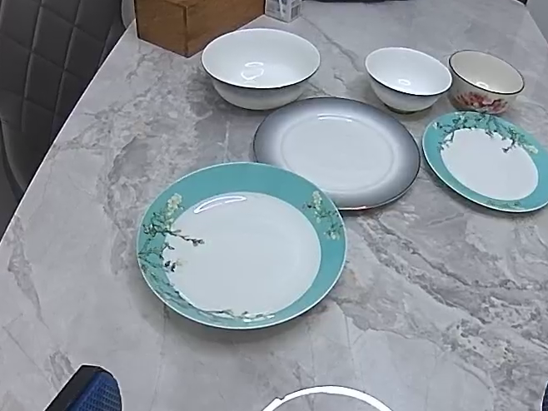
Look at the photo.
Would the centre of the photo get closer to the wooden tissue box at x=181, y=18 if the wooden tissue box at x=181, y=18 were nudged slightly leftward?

no

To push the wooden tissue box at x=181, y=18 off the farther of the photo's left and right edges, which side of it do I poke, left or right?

left

